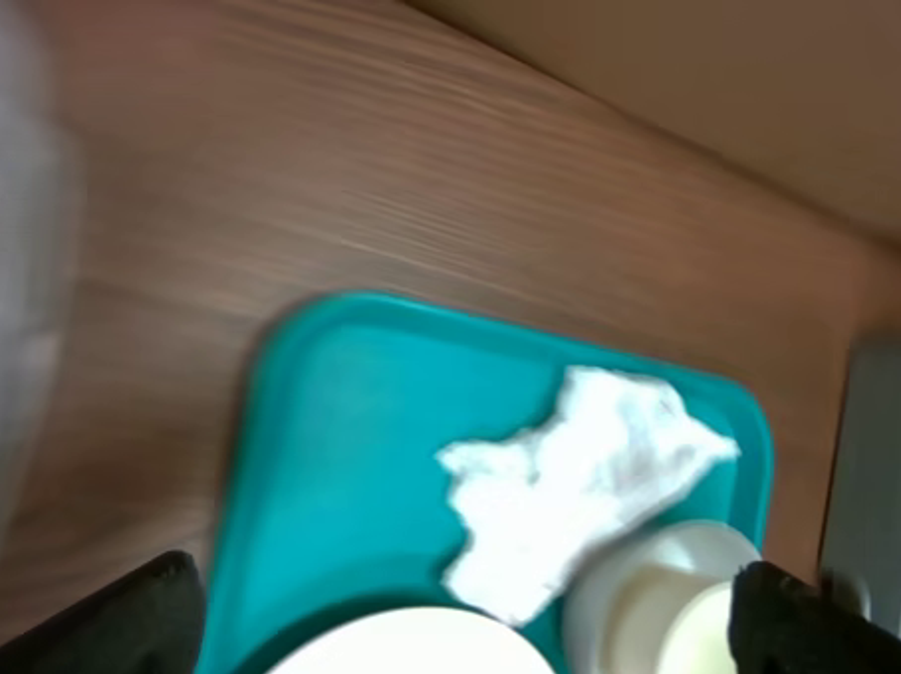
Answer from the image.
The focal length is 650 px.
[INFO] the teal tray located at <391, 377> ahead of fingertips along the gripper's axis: 19.8 cm
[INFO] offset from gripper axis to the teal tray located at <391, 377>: 3.7 cm left and 6.9 cm down
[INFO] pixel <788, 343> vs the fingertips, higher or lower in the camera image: higher
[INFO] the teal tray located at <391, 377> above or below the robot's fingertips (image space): above
